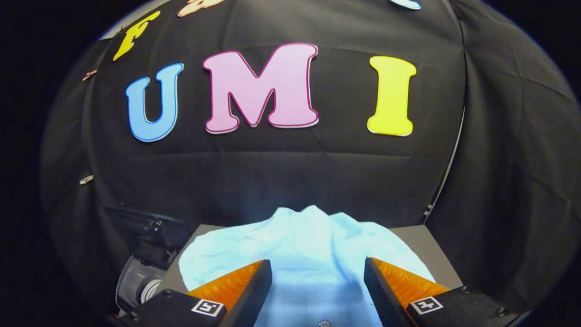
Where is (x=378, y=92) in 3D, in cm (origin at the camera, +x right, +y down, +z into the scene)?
(26.1, -26.4, 51.4)

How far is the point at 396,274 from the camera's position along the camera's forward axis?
0.315 feet

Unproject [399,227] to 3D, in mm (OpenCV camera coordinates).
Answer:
(170, 115, 251)

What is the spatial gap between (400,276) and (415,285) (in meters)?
0.017

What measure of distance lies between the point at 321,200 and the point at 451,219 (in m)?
0.560

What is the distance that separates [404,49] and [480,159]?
51.7cm

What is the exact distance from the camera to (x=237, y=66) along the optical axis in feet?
1.695

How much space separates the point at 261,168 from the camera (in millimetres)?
628

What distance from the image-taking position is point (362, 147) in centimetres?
58.2

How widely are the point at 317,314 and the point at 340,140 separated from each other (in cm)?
53.5

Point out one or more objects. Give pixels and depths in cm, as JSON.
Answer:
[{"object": "light blue shirt", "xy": [314, 267], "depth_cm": 18.0}, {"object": "grey table", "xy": [426, 245], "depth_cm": 20.0}]

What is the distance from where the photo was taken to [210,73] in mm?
525

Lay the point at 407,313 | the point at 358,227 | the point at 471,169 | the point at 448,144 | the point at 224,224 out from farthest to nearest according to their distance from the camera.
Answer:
the point at 224,224 → the point at 448,144 → the point at 471,169 → the point at 358,227 → the point at 407,313

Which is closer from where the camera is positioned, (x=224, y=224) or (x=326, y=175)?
(x=326, y=175)

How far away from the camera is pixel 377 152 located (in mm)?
583

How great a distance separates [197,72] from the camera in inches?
20.65

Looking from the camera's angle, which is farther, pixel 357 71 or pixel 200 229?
pixel 357 71

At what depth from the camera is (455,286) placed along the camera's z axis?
4.54 inches
